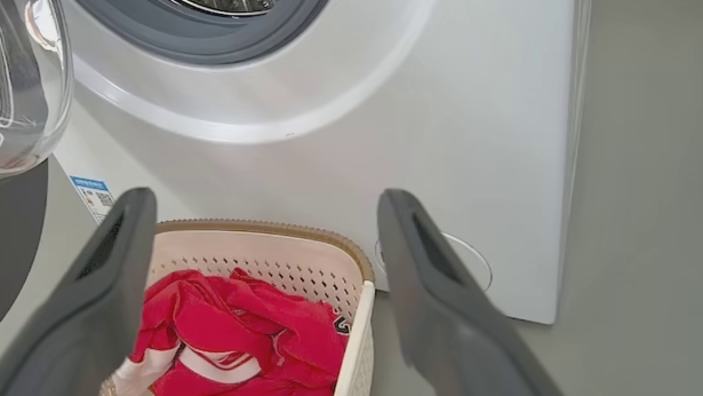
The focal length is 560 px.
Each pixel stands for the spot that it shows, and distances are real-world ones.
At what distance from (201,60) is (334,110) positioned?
144 millimetres

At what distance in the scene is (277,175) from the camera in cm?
57.6

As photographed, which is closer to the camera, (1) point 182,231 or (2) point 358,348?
(2) point 358,348

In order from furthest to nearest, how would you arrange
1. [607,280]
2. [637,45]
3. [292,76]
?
1. [637,45]
2. [607,280]
3. [292,76]

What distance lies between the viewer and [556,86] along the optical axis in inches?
16.52

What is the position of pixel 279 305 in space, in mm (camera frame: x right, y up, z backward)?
(-76, -109, -583)

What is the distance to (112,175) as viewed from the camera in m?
0.69

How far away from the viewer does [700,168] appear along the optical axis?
0.76 meters

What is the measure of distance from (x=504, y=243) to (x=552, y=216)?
5.4cm

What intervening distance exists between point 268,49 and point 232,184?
0.578 feet

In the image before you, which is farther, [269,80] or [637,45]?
[637,45]

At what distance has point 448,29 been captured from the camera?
0.41 meters

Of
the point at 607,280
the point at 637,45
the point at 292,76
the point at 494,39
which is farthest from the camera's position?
the point at 637,45

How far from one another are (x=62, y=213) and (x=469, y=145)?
0.71 m

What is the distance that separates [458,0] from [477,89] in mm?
73

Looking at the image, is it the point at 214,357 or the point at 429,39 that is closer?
the point at 429,39

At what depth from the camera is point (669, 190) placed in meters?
0.75

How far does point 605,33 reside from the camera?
1032 millimetres

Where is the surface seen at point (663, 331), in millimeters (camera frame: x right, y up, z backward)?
(296, -127, -611)

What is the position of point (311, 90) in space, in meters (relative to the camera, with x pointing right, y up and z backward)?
(-0.037, 0.098, -0.509)

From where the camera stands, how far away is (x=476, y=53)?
16.44 inches

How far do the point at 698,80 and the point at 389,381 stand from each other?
2.136 feet

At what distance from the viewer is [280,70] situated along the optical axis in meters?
0.51
